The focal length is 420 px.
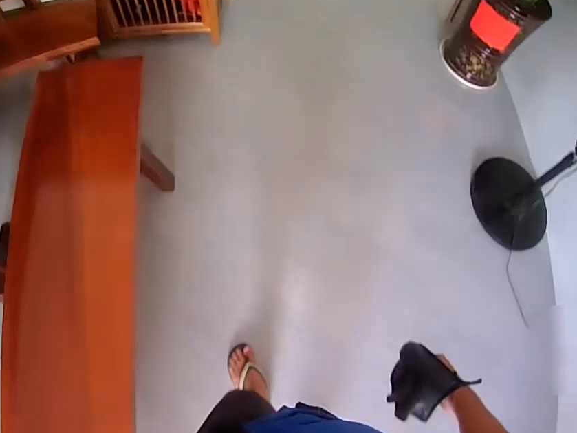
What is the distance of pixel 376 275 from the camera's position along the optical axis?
4.972ft

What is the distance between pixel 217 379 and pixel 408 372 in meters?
0.84

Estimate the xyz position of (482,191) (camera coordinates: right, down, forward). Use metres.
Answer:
(0.842, -0.132, 1.698)

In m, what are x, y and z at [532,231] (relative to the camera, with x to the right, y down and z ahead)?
(1.070, 0.019, 1.617)

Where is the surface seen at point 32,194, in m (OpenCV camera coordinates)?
(-0.706, -0.083, 1.033)

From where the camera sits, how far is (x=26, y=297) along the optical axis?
92.8 cm

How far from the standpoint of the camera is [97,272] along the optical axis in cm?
96.6

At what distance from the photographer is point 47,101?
3.694 feet

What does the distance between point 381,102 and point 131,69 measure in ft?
3.39

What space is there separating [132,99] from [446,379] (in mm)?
1067

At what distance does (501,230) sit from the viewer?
1.63 metres

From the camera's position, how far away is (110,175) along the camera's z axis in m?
1.06

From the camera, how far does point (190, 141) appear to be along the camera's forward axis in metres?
1.61

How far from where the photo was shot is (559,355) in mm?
1511

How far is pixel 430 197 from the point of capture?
1.66m
